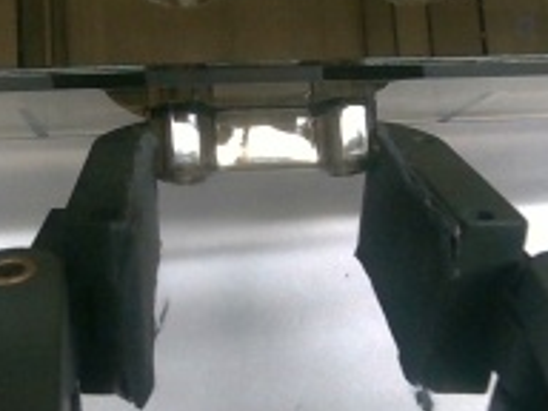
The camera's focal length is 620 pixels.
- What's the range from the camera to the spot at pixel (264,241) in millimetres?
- about 148 mm
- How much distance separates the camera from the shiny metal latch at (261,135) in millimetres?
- about 105 mm
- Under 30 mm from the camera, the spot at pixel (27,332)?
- nope
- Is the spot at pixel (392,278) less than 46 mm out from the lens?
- nope
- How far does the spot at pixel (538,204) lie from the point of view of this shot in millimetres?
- about 162 mm
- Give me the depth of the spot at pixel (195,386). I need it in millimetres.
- about 141 mm
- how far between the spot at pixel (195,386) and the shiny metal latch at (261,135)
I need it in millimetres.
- about 67 mm
